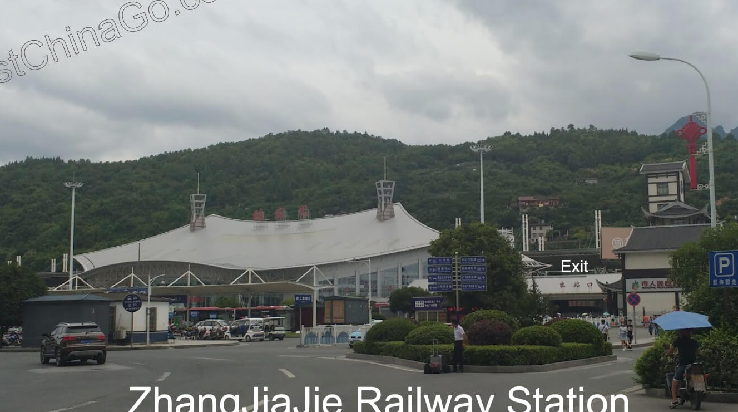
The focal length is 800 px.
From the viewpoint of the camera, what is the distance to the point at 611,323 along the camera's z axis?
6851 cm

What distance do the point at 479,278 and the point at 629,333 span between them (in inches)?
393

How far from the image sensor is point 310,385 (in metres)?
17.8

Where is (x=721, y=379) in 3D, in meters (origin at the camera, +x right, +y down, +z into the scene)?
(6.51, 3.20, 14.50)

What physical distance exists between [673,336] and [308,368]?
11.5 metres

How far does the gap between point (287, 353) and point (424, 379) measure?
1826 cm

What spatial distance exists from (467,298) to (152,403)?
2925 centimetres

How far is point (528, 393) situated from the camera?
16.1 m

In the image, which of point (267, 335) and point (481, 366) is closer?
point (481, 366)

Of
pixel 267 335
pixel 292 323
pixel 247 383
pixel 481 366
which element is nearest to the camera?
pixel 247 383

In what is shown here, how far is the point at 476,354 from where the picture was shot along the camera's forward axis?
73.3 feet

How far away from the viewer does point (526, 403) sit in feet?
47.3

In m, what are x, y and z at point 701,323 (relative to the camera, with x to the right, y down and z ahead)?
(5.75, 2.02, 13.59)

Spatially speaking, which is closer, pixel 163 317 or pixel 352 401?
pixel 352 401

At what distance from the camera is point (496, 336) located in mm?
23462

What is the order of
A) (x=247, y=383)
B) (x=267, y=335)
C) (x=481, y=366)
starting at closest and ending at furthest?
(x=247, y=383)
(x=481, y=366)
(x=267, y=335)

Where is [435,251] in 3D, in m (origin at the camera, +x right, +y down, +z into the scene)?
(4.02, 2.78, 48.29)

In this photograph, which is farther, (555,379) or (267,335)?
(267,335)

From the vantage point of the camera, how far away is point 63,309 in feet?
130

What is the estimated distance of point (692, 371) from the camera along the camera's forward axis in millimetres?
13297

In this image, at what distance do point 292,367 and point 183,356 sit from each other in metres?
10.6

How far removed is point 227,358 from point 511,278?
19504mm

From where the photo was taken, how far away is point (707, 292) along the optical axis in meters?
16.8
